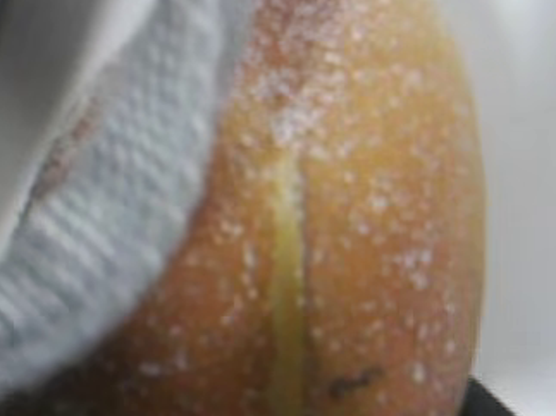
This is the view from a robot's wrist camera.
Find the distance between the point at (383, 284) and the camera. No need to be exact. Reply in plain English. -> Its depth is about 3 in.
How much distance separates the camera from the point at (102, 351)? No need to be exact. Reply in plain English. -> I'd say 3 in.
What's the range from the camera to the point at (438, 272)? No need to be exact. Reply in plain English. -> Looks like 4 in.
